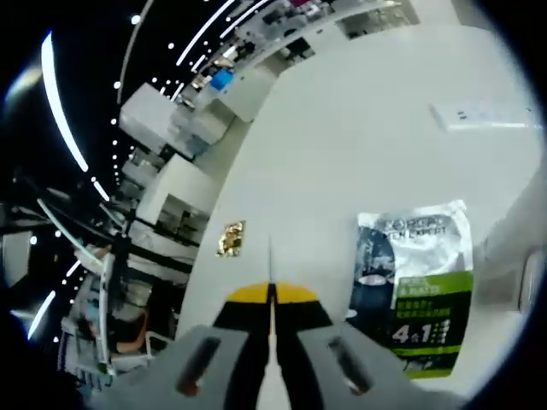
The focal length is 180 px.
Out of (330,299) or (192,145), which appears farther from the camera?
(192,145)

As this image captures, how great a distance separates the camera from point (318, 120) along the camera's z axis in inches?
11.49

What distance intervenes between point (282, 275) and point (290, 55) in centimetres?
315.0

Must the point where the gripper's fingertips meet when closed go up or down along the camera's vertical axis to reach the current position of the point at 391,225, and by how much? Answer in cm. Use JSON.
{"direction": "up", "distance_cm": 3.5}

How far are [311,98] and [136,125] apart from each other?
4380 mm

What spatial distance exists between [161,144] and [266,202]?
437.9cm

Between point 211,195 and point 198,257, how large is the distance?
1.57m

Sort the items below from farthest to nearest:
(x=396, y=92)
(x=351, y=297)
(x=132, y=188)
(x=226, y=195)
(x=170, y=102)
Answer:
(x=132, y=188) → (x=170, y=102) → (x=226, y=195) → (x=396, y=92) → (x=351, y=297)

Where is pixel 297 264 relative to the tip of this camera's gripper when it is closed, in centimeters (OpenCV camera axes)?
(1.6, 1.3, 6.4)

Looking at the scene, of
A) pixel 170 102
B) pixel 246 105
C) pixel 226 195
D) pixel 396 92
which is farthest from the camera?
pixel 170 102

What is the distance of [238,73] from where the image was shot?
2.05m

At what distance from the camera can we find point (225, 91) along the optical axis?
210.0 centimetres

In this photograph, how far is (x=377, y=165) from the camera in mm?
179

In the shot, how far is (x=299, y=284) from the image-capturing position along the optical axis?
0.583 ft

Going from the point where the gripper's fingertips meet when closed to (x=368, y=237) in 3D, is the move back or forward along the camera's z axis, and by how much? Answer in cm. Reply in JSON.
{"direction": "forward", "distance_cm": 2.3}

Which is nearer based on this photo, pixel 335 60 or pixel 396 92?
pixel 396 92

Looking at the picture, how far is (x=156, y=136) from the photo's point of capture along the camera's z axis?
10.527 feet

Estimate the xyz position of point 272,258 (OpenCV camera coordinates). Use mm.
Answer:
(-2, 69, 219)

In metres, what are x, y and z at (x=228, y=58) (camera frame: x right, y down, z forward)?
(-1.251, -4.060, 3.652)

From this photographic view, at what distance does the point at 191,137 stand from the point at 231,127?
3.110 ft

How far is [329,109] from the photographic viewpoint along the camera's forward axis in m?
0.29

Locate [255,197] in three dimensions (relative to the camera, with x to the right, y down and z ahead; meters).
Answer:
(-0.030, -0.010, 0.305)

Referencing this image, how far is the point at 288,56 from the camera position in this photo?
7.092 ft

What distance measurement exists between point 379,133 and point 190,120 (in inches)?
137.44

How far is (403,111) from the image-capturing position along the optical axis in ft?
0.58

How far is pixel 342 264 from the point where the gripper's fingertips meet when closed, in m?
0.06

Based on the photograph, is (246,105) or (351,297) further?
(246,105)
